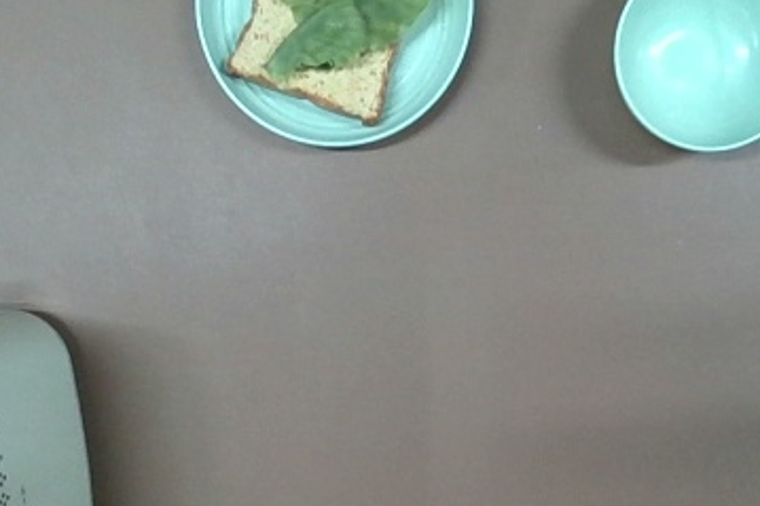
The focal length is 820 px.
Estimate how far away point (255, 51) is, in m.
0.588
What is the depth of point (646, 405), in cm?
64.4
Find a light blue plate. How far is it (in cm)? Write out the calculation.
Location: (435, 47)
Edge pixels: (195, 2), (473, 2)
Apparent size = 473 - 195 = 278 px
True size ~ 20.0 cm
Distance from the camera = focal length * true size / apparent size = 820 * 20.0 / 278 = 59.0 cm
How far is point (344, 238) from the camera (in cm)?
63.0
